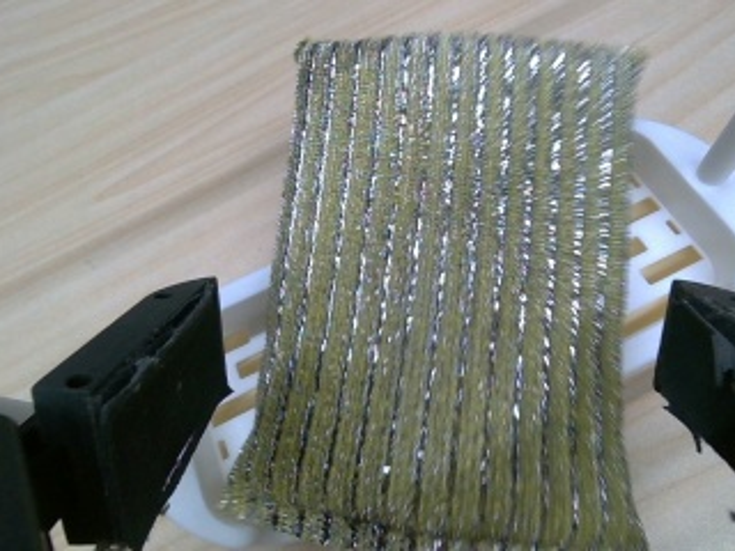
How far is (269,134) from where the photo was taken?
0.187 m

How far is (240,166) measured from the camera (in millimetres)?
184

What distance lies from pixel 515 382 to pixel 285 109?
134 mm

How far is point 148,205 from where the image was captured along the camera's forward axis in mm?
184

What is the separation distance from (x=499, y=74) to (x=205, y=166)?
11.1 cm

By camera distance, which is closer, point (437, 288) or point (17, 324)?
point (437, 288)

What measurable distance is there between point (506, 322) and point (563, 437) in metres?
0.028

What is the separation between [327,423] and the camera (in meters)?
0.115

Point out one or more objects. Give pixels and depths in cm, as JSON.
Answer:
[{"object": "white slotted holder", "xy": [713, 216], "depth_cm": 12.0}]

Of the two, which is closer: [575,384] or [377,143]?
[575,384]

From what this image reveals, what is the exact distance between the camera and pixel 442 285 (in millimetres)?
120

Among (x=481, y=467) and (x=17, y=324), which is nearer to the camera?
(x=481, y=467)

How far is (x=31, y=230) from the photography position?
18.9cm

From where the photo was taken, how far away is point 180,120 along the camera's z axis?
0.647ft

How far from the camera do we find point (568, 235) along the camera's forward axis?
0.390 ft

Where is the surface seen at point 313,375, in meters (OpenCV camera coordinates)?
(-0.013, 0.024, 0.119)

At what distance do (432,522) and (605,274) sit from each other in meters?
0.069

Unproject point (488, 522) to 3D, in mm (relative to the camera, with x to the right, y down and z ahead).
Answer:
(25, 52, 103)
